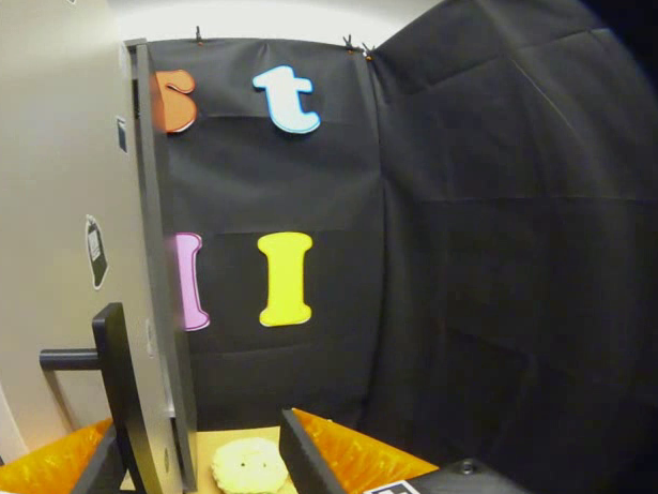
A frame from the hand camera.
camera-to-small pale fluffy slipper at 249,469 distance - 539 mm
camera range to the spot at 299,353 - 1084 mm
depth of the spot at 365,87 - 1146 mm
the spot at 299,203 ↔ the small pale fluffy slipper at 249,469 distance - 828 mm
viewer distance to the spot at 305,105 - 1067 mm
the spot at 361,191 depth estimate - 1137 mm
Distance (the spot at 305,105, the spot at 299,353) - 911 mm
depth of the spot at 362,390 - 1190 mm
